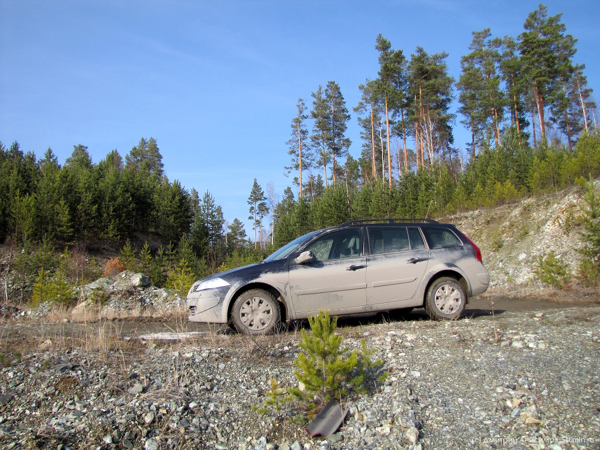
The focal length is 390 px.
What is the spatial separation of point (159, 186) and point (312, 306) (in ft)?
124

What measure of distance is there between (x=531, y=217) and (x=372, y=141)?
23.7 meters

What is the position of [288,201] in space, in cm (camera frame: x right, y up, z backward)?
(-164, 341, -5638)

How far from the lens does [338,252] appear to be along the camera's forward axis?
618cm

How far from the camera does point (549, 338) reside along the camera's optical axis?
4.54m

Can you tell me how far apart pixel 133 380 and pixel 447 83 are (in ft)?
127

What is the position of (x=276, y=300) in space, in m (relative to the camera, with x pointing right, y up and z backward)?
(-0.34, -1.12, -5.77)

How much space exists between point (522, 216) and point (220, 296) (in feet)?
78.5

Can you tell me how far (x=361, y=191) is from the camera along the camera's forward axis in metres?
38.4

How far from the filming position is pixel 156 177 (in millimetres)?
43156

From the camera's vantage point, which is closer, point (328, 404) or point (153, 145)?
point (328, 404)

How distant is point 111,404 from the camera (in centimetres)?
325

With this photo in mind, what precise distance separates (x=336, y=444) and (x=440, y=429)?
808 millimetres

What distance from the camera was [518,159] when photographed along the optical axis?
1085 inches

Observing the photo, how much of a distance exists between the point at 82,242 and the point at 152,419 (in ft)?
108

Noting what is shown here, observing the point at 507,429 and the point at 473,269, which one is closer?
the point at 507,429

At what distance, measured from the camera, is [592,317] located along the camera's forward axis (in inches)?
218

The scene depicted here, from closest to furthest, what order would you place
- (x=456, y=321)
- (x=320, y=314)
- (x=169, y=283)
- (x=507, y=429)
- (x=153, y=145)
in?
1. (x=507, y=429)
2. (x=320, y=314)
3. (x=456, y=321)
4. (x=169, y=283)
5. (x=153, y=145)

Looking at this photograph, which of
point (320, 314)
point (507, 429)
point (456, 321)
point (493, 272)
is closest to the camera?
point (507, 429)

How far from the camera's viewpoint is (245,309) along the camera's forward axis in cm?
564

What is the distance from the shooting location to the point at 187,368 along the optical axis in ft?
13.0

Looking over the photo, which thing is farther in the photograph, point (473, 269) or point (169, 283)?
point (169, 283)

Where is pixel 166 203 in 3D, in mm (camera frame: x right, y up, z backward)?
(-12736, 2099, -37500)
